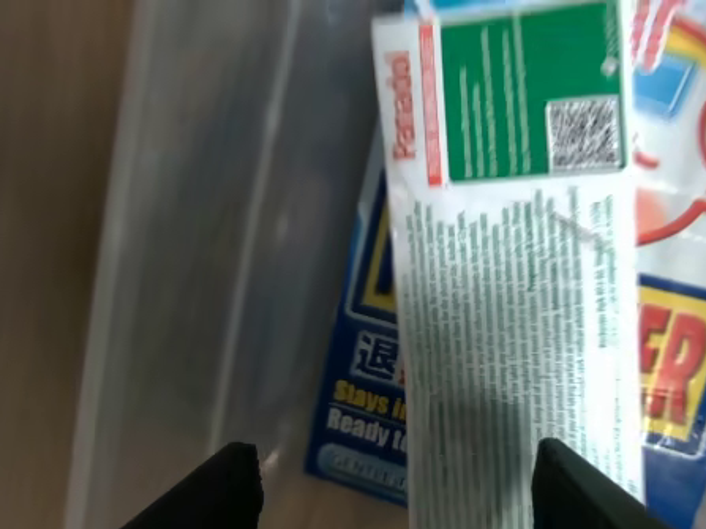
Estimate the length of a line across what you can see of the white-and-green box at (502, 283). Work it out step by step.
Actual size: about 4.7 cm
Edges: (395, 286), (635, 280)
Apparent size = sqrt((635 - 395)^2 + (286 - 280)^2) = 240 px
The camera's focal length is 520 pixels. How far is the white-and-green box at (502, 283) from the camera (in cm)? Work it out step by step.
Distance = focal length * actual size / apparent size = 520 * 4.7 / 240 = 10.2 cm
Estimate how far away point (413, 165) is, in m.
0.105
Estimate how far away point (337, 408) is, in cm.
14.1
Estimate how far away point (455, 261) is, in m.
0.104
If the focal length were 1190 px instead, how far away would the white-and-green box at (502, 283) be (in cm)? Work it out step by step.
Distance = focal length * actual size / apparent size = 1190 * 4.7 / 240 = 23.3 cm
